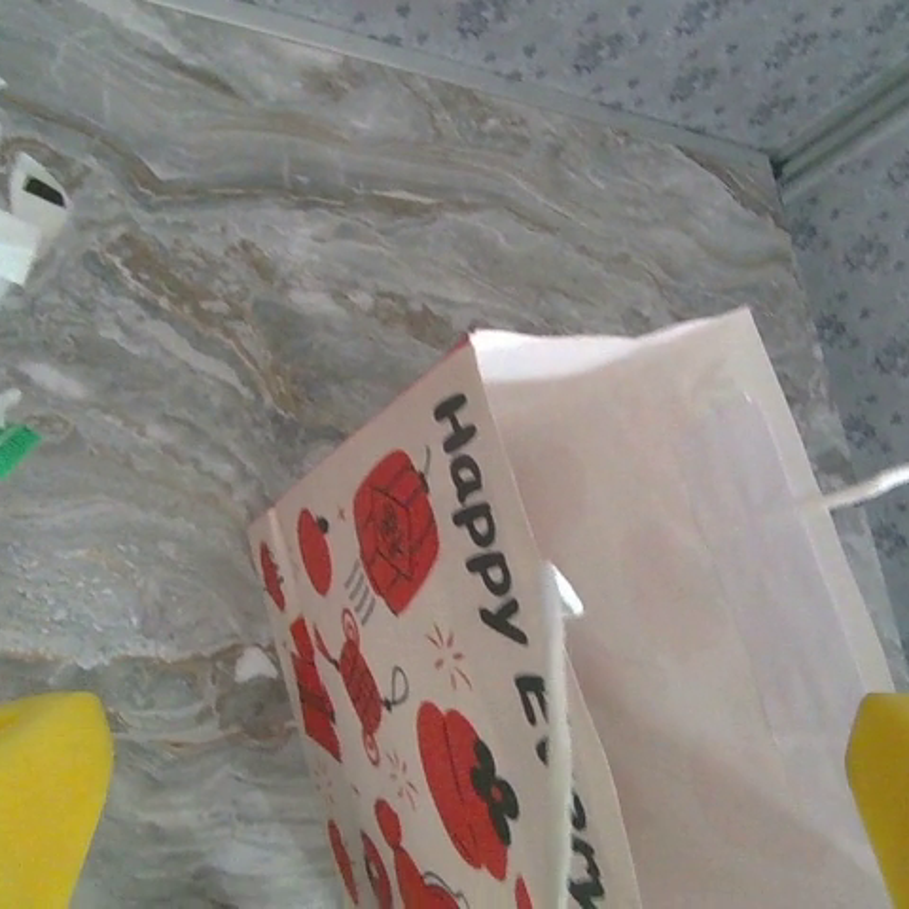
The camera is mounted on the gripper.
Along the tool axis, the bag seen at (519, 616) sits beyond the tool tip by 3.3 inches.
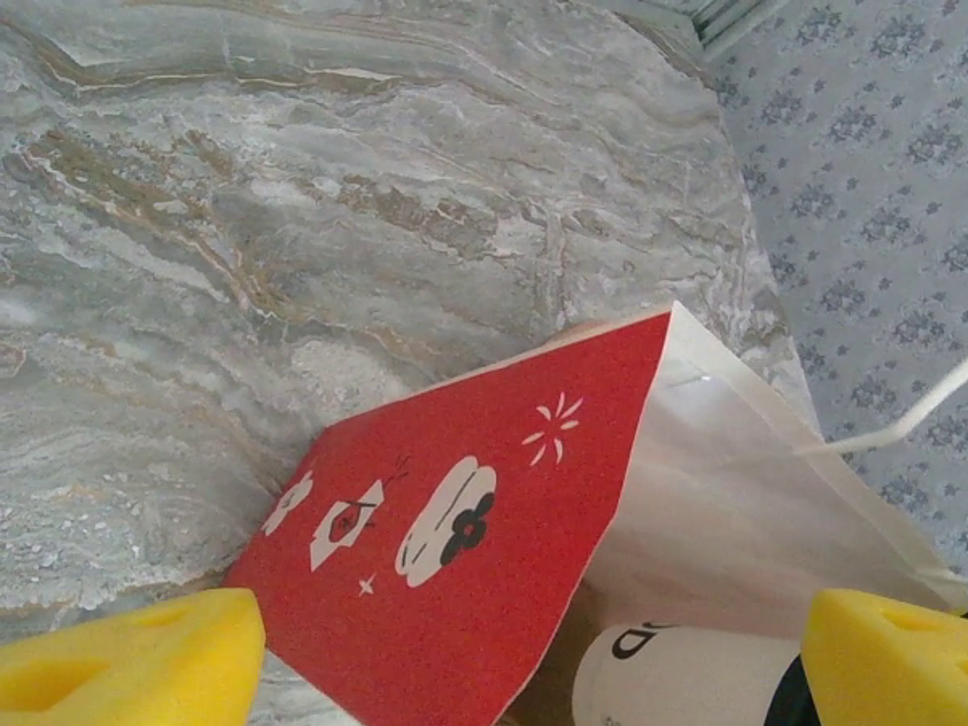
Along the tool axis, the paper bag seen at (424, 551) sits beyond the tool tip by 3.2 inches.
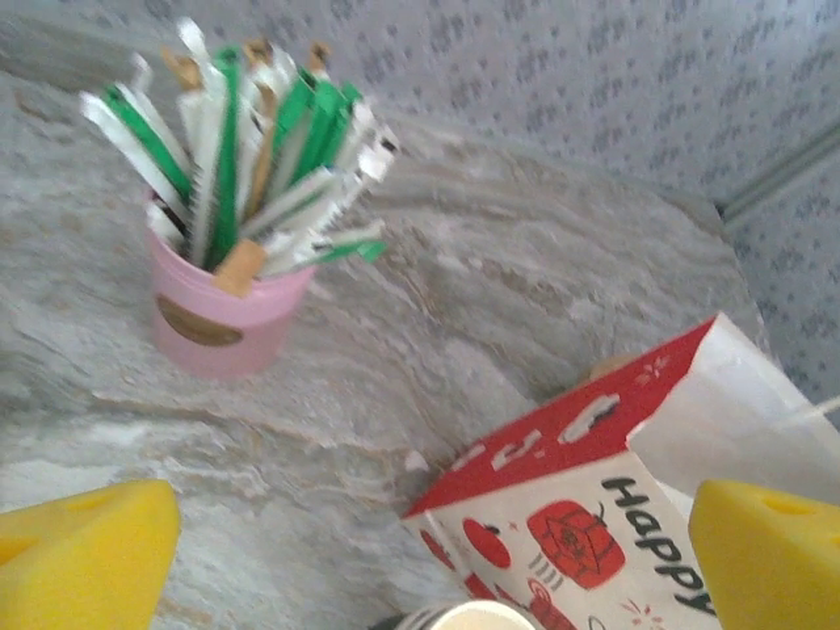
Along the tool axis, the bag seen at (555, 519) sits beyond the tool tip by 4.6 inches.
